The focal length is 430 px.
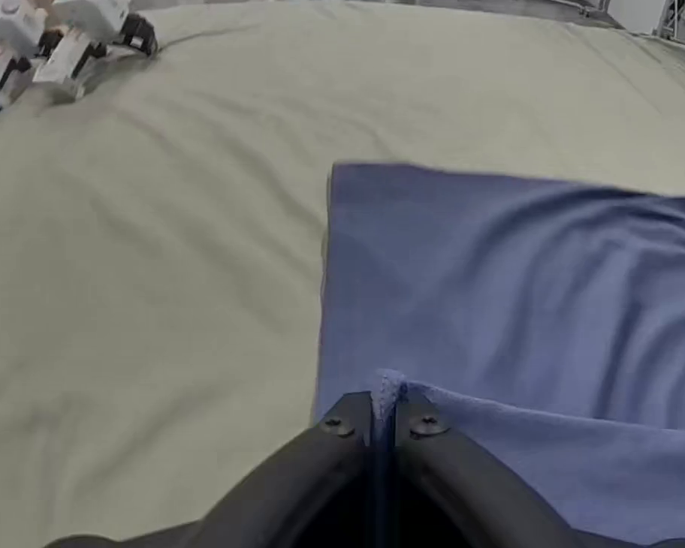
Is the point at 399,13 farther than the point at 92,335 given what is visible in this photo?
Yes

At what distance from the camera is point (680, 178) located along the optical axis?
1.328 ft

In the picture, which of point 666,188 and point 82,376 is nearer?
point 82,376

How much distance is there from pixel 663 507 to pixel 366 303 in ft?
0.745

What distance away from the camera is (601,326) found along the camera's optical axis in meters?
0.279

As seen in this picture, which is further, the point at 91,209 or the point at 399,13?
the point at 399,13

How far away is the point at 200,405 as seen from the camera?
9.77 inches

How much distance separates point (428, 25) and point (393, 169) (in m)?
0.523

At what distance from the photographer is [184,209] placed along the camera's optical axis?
1.200 ft

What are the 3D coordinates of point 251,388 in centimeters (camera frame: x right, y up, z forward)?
(-5.6, -7.1, 25.7)

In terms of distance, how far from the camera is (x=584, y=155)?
0.429 meters

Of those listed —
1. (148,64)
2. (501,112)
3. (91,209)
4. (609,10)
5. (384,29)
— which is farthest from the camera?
(609,10)

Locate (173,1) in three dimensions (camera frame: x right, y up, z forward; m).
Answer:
(-1.392, 2.074, 2.719)

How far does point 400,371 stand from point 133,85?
0.562m

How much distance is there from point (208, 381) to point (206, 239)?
5.05 inches

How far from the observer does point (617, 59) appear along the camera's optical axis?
2.196 feet

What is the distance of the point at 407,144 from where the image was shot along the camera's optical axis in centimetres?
43.3

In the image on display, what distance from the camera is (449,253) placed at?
326 mm

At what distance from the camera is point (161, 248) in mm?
334

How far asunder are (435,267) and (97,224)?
0.301m

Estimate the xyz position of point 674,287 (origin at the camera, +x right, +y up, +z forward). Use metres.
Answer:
(0.287, -0.022, 0.297)

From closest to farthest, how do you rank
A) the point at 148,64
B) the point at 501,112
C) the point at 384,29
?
the point at 501,112 < the point at 148,64 < the point at 384,29

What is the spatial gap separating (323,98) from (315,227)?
0.234 metres
